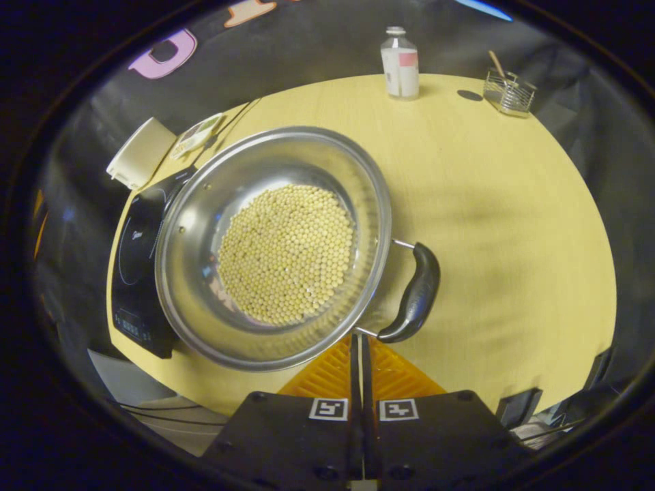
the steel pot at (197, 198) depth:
242 millimetres.
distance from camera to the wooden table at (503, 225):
186 millimetres.
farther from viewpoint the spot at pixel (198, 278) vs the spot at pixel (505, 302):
The spot at pixel (198, 278).
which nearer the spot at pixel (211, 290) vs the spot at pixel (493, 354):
The spot at pixel (493, 354).
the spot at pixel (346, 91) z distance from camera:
363 millimetres.
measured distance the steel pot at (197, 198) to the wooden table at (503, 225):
372 millimetres.
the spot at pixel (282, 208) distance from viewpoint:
265 millimetres.
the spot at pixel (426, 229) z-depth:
212 millimetres.
